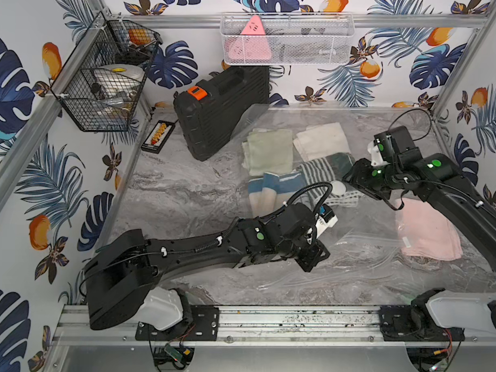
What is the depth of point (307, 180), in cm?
97.4
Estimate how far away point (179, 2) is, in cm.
92.1
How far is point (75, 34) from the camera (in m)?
0.834
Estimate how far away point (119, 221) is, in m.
0.943
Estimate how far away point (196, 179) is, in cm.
103.2
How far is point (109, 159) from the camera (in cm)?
101.3
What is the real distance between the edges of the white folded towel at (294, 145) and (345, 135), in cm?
19.3
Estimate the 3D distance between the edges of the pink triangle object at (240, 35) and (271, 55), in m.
0.124
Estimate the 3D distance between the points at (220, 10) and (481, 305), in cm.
96.6
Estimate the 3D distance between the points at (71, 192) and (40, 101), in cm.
25.8
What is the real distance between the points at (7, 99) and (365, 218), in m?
0.944
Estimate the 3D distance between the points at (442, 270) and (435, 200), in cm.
45.6
